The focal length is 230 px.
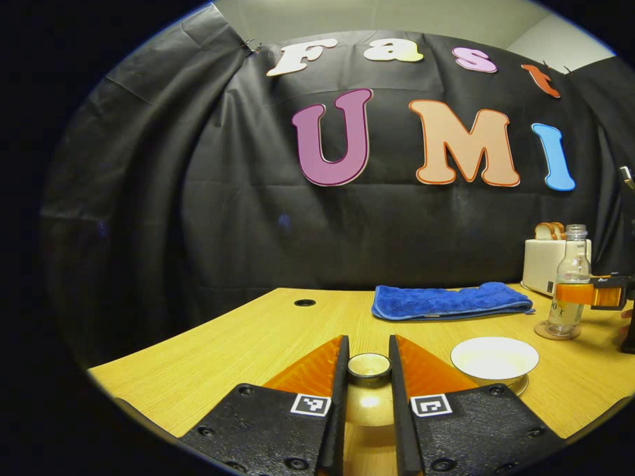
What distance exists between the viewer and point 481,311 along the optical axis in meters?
0.299

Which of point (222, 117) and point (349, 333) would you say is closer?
point (349, 333)

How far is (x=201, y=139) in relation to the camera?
1.696ft

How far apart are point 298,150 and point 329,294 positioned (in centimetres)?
47.1

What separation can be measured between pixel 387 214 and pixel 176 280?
590 millimetres

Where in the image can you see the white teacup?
(494, 359)

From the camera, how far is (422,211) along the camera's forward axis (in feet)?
1.755

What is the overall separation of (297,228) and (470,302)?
1.603 feet

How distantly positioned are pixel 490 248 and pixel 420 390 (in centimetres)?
59.5

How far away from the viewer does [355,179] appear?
58.5cm

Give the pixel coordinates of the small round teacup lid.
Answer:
[368, 366]

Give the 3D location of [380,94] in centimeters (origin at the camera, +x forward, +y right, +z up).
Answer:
(55.3, 16.5, 51.0)

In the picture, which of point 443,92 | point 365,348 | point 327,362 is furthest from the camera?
point 443,92

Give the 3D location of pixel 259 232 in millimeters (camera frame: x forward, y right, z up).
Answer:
(650, -172, 19)

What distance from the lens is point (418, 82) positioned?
512mm

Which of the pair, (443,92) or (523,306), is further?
(443,92)

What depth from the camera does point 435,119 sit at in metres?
0.495

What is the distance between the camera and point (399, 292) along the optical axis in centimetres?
46.7

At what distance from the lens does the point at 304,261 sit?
644 mm
